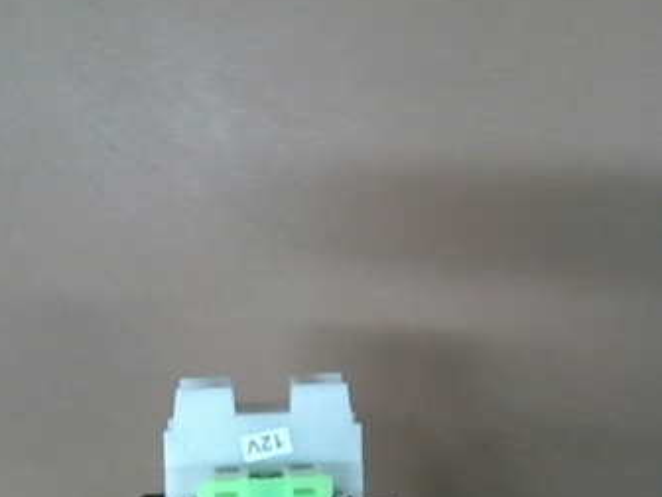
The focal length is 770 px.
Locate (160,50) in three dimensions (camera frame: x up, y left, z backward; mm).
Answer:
(60, 52, -235)

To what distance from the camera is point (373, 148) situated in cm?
23.2

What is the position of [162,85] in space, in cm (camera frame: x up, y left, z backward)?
(5.0, 5.2, -23.6)

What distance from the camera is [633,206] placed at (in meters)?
0.227

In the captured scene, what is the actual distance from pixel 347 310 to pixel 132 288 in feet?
0.226

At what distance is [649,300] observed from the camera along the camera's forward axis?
229mm

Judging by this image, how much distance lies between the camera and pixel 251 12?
231mm

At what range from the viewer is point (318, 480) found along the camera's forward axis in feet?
0.445

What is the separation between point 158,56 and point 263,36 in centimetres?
3.3

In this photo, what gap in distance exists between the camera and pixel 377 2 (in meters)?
0.228

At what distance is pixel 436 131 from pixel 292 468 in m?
0.123

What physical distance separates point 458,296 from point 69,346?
126 mm

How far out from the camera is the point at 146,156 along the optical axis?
238 millimetres

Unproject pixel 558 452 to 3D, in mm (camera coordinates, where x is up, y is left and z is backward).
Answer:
(-63, -71, -236)

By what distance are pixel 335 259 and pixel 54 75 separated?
0.344 ft

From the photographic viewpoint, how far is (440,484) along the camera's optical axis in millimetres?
240

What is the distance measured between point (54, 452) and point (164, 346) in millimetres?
54

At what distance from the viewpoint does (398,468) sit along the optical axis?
24.1cm
